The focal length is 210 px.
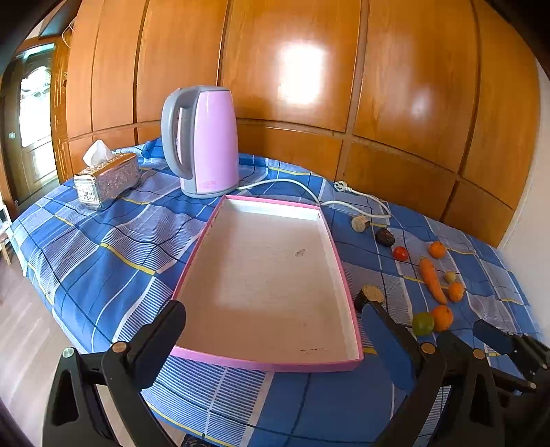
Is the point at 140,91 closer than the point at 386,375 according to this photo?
No

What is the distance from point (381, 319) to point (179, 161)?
1.299ft

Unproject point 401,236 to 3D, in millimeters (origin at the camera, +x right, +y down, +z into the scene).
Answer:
(283, -7, 405)

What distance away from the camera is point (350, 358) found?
18.0cm

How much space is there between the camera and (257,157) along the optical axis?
1.874 feet

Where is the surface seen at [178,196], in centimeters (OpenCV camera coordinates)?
(-21.5, -9.8, 44.1)

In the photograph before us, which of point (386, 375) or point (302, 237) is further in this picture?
point (302, 237)

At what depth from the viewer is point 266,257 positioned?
11.99 inches

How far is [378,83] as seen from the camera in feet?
1.270

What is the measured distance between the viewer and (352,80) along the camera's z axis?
40.6 cm

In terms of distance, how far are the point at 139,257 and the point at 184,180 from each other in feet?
0.705

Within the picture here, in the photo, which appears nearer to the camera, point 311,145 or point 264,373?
point 264,373

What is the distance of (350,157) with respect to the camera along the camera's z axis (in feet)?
1.748

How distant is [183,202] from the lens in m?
0.419

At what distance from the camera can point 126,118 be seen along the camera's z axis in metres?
0.590

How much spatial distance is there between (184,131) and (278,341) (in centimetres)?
39.4

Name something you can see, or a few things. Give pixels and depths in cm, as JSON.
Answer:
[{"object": "pink-rimmed tray", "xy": [268, 365], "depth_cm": 15.7}, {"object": "tissue box", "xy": [107, 175], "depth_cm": 37.0}, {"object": "pink kettle", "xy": [201, 141], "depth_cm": 36.7}]

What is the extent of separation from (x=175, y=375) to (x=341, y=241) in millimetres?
328
